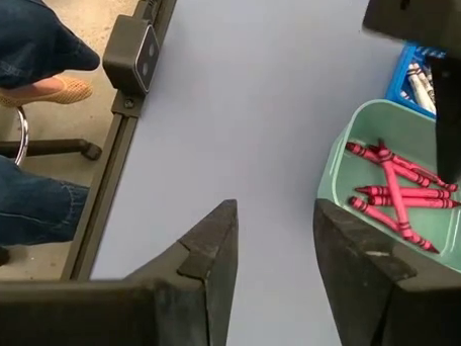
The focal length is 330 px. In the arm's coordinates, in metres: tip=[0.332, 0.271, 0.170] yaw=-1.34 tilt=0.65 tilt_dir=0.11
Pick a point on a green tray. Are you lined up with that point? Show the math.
Green tray: pixel (459, 229)
Spot straight below the gripper: (241, 244)
Offset right in the picture ≈ 0.199 m
Offset up in the picture ≈ 0.014 m
Picture right, in the arm's axes = (cos(yaw), sin(yaw)) = (cos(-1.34), sin(-1.34)) = (0.229, -0.973)
Picture up, in the arm's axes = (-sin(yaw), cos(yaw)) = (0.973, 0.229)
Move = offset right × picture right + offset up × picture up = 0.199 × (0.229, -0.973) + 0.014 × (0.973, 0.229) = (0.059, -0.190) m
Target = tip + move = (0.332, 0.271) + (0.059, -0.190) = (0.391, 0.081) m
Distance to move = √(0.059² + (-0.190)²) = 0.199 m
Lined up (within 0.02 m)? 0.199 ≥ 0.02, so no
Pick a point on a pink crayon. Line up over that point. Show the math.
Pink crayon: pixel (373, 189)
Spot straight below the gripper: (241, 244)
Offset right in the picture ≈ 0.116 m
Offset up in the picture ≈ 0.047 m
Picture right, in the arm's axes = (cos(yaw), sin(yaw)) = (cos(-1.34), sin(-1.34)) = (0.229, -0.973)
Picture up, in the arm's axes = (-sin(yaw), cos(yaw)) = (0.973, 0.229)
Move = offset right × picture right + offset up × picture up = 0.116 × (0.229, -0.973) + 0.047 × (0.973, 0.229) = (0.072, -0.102) m
Target = tip + move = (0.332, 0.271) + (0.072, -0.102) = (0.404, 0.169) m
Distance to move = √(0.072² + (-0.102)²) = 0.125 m
Lined up already (within 0.02 m)? 0.125 ≥ 0.02, so no
